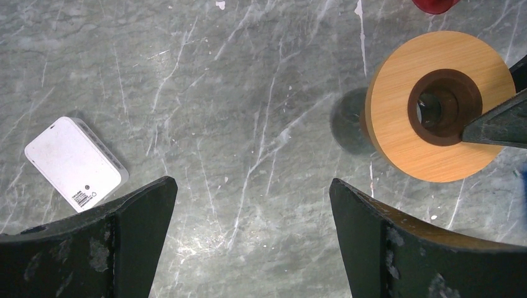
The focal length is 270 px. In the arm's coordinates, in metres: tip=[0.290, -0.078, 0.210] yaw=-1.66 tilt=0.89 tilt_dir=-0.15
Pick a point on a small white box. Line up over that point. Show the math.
Small white box: pixel (68, 154)
Spot straight below the gripper: (247, 163)
Error right in the image ≈ -0.212 m
Error up in the image ≈ 0.009 m
Image right, in the arm's axes = (cos(yaw), sin(yaw)) = (cos(-1.66), sin(-1.66)) = (-0.089, -0.996)
Image up, in the arm's axes = (-sin(yaw), cos(yaw)) = (0.996, -0.089)
Move = error right × image right + error up × image up = -0.212 × (-0.089, -0.996) + 0.009 × (0.996, -0.089) = (0.028, 0.210) m
New position = tip + move = (0.290, -0.078) + (0.028, 0.210) = (0.318, 0.132) m
Distance to move = √(0.028² + 0.210²) = 0.212 m
Lined up before the move (within 0.02 m)? 0.212 ≥ 0.02, so no
